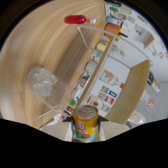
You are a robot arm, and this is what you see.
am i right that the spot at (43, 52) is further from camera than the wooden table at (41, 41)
yes
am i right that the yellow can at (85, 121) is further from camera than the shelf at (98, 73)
no
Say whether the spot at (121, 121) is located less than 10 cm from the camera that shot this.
no
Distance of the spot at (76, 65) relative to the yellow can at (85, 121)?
367 mm
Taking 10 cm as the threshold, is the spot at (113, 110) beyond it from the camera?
yes
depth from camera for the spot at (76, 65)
409 mm
